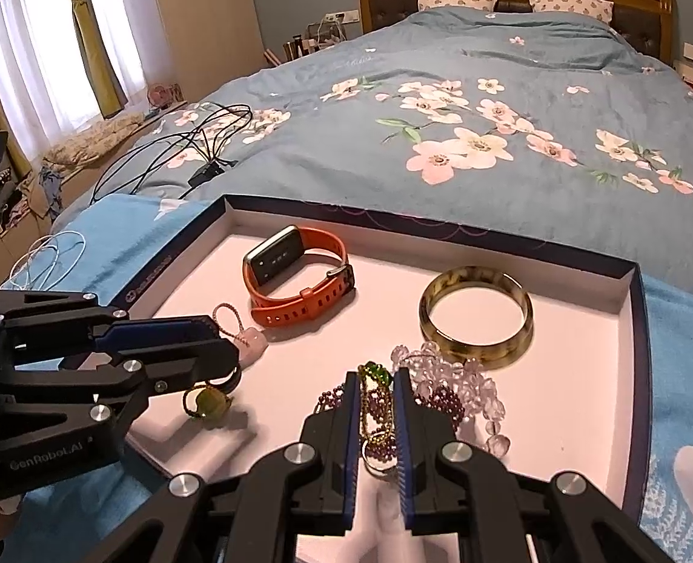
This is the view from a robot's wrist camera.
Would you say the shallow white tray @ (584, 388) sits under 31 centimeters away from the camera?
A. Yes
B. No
A
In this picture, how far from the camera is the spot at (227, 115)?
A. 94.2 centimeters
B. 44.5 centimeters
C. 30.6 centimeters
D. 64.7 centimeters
A
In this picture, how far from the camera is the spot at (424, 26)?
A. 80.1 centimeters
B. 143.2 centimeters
B
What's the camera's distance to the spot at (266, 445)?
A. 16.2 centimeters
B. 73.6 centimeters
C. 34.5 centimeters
A
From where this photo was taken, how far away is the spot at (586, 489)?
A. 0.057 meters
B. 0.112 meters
A
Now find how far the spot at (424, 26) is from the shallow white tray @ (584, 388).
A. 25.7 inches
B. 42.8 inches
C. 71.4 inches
C
